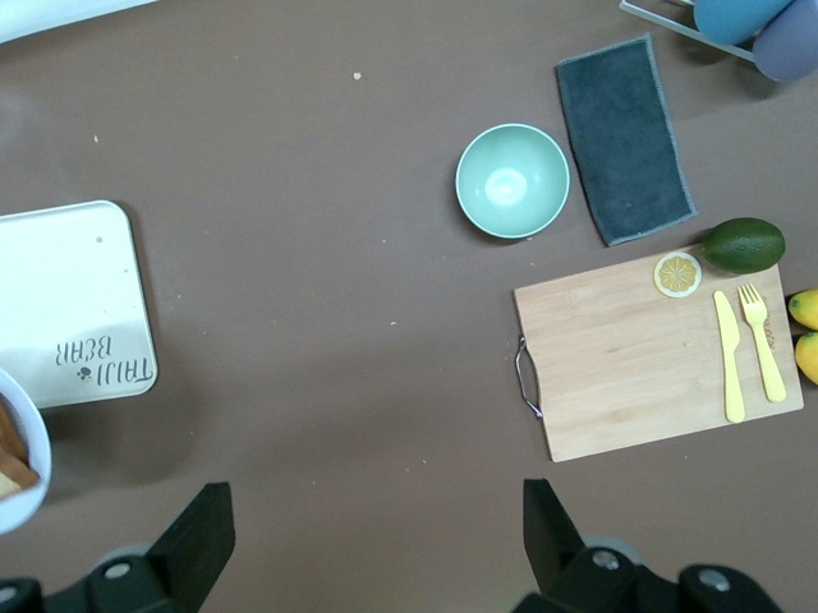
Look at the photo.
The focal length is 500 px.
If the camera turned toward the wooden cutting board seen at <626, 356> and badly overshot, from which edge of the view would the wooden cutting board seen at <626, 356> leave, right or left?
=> left
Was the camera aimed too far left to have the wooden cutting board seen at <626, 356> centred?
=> yes
